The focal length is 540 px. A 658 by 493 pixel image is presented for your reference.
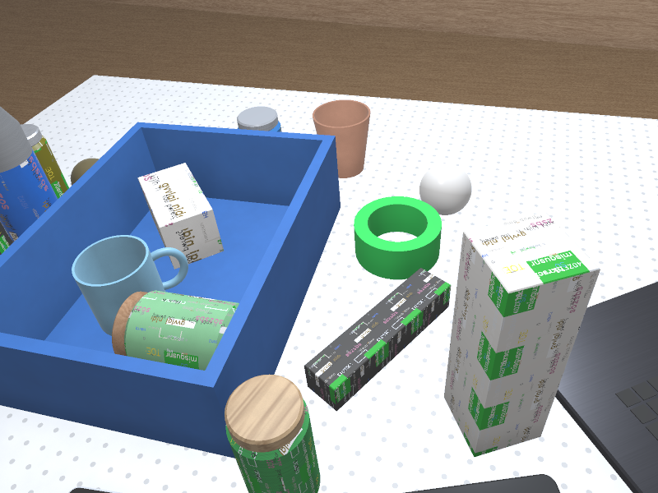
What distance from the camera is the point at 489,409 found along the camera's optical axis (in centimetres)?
45.1

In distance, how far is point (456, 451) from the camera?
1.667ft

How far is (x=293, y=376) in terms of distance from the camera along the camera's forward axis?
1.917 ft

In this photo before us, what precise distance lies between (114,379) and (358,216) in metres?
0.359

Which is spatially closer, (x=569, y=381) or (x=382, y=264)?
(x=569, y=381)

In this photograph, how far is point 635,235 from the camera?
2.329 feet

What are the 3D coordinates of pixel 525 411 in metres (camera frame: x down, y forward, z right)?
(0.143, 0.470, 0.171)

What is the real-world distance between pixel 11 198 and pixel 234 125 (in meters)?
0.434

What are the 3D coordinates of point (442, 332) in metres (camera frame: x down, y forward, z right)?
(0.097, 0.614, 0.129)

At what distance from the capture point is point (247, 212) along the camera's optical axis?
31.69 inches

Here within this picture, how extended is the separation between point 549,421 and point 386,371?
0.165 meters

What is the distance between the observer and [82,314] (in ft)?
2.209

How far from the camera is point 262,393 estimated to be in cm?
42.0

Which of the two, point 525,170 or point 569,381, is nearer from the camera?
point 569,381

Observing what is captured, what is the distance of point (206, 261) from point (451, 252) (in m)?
0.326

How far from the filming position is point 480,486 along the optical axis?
474 mm

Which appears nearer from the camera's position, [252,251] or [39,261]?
[39,261]
